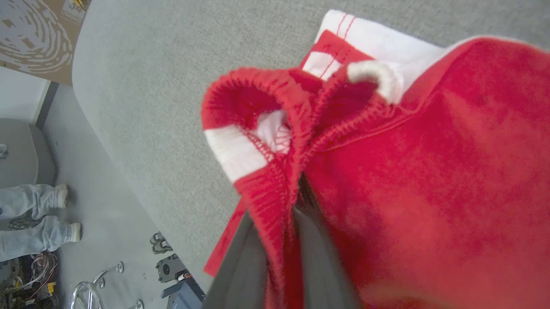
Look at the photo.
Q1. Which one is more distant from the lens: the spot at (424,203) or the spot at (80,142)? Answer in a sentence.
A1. The spot at (80,142) is the more distant one.

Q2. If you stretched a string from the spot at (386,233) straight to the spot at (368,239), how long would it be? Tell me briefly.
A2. Straight line: 0.9 cm.

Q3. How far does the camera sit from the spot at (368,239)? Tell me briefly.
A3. Roughly 10.9 cm from the viewpoint.

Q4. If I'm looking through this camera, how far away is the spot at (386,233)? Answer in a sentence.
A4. It's about 10.4 cm away.

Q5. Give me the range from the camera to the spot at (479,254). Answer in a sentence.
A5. I'd say 8.6 cm.

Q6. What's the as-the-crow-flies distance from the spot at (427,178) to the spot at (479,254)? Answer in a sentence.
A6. My estimate is 3.7 cm.

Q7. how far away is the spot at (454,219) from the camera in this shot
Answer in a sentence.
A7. The camera is 9.1 cm from the spot at (454,219).

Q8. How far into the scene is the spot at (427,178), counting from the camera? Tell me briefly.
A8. 9.7 cm or so.

